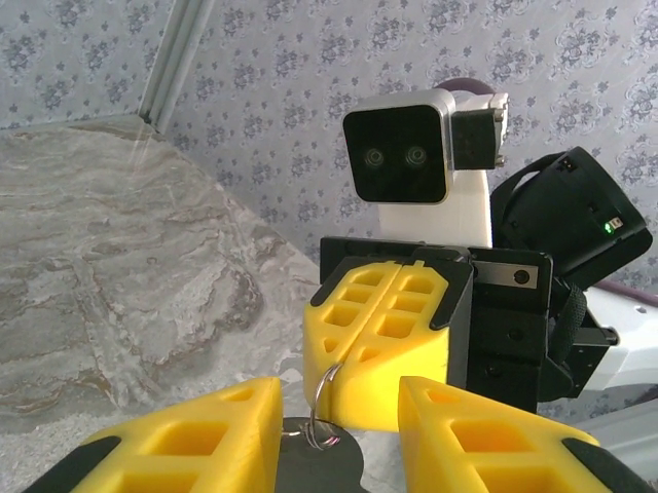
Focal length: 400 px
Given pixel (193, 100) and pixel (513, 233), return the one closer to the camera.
pixel (513, 233)

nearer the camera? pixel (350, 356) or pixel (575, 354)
pixel (350, 356)

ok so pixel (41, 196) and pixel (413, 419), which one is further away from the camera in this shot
pixel (41, 196)

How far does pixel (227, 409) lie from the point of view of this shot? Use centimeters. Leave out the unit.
7.4

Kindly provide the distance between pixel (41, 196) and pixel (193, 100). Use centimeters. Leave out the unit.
35.8

